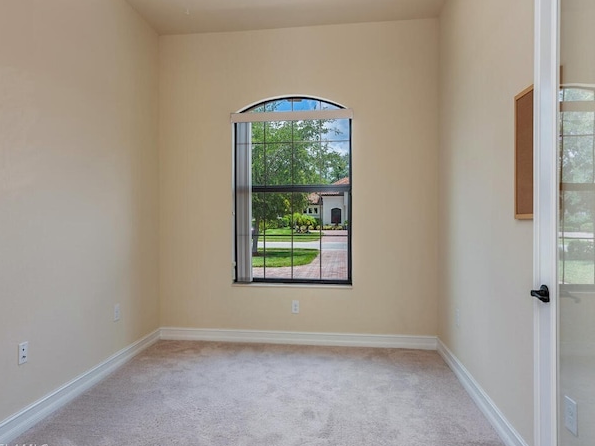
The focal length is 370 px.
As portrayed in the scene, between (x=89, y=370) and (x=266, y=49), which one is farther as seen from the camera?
(x=266, y=49)

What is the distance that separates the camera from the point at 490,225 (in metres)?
2.19

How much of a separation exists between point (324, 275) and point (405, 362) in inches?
41.0

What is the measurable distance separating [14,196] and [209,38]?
7.67 ft

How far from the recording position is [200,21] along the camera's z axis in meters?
3.29

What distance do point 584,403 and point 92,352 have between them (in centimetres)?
278

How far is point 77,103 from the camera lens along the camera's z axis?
243 cm

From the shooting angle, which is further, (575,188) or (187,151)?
(187,151)

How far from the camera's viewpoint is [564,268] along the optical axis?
1418 mm

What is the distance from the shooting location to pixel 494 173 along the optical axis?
83.9 inches

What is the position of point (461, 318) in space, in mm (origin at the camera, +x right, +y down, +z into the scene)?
(1183, 689, 2707)

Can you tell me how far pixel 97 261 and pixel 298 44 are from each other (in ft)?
8.30

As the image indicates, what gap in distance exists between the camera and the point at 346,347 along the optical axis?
3.37 meters

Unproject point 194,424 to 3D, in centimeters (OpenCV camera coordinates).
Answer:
(-58, 114, 209)

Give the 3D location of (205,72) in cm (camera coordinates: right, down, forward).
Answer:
(-88, -144, 352)

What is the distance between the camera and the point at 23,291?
2.02 meters

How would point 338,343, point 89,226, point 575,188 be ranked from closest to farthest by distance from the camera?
point 575,188 < point 89,226 < point 338,343

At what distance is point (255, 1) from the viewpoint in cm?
298

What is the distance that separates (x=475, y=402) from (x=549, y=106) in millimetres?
1820

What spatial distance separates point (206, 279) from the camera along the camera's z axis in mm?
3562

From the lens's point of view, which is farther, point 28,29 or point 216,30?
point 216,30

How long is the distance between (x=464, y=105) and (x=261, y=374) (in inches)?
95.3

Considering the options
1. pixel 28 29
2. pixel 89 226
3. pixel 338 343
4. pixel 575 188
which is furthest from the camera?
pixel 338 343
